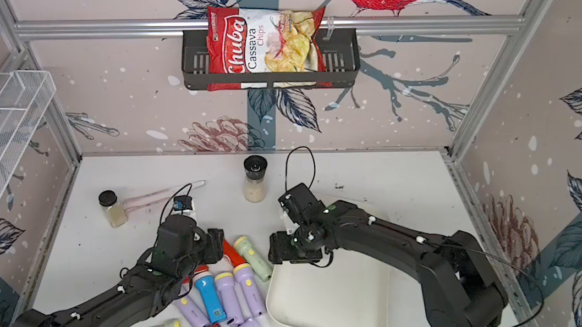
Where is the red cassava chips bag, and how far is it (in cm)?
(240, 39), 88.6 cm
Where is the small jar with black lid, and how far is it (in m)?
(116, 212), 1.019 m
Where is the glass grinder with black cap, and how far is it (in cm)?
(254, 166), 104.9 cm
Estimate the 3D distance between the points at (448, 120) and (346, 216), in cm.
72.0
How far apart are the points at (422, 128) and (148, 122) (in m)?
0.831
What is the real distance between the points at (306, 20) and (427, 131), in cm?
58.2
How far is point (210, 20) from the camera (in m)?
0.882
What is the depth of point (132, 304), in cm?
57.7
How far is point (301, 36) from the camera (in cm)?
86.6
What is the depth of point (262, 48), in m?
0.888
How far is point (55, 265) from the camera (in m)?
0.998
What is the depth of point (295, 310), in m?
0.911
